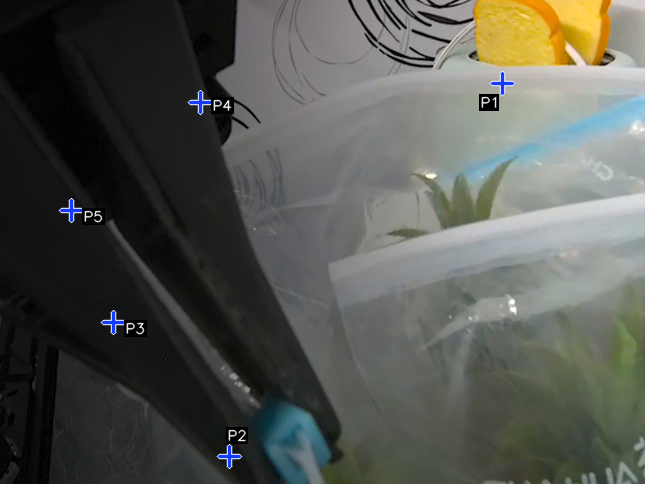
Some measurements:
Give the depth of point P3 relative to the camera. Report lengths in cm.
Roughly 8.2 centimetres.
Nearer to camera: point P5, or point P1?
Point P5.
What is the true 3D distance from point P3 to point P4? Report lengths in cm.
Roughly 3.5 centimetres.
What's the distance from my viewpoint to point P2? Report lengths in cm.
Roughly 8.7 centimetres.
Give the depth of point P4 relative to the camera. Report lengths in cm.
Roughly 9.0 centimetres.
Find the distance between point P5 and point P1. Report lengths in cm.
Roughly 20.9 centimetres.
